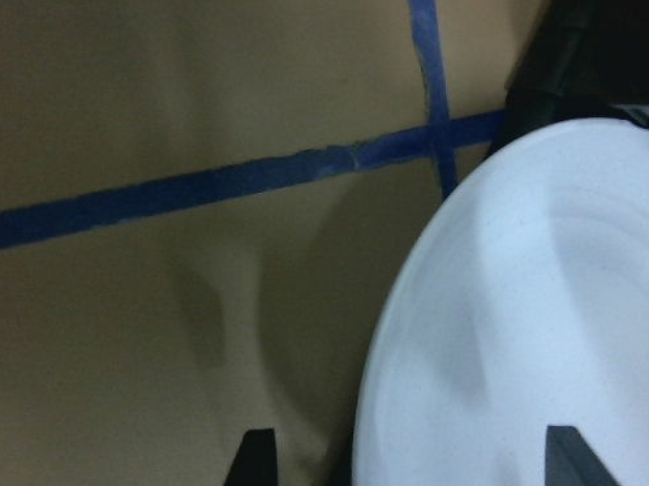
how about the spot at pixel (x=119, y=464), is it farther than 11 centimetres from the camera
yep
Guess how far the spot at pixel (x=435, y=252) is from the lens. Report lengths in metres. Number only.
0.177
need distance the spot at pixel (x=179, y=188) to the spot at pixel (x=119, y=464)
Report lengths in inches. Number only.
3.2
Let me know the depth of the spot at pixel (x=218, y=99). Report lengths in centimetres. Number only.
17.3
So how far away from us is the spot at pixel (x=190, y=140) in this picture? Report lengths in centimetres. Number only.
17.2
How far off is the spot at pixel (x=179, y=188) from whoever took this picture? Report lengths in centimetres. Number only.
17.2
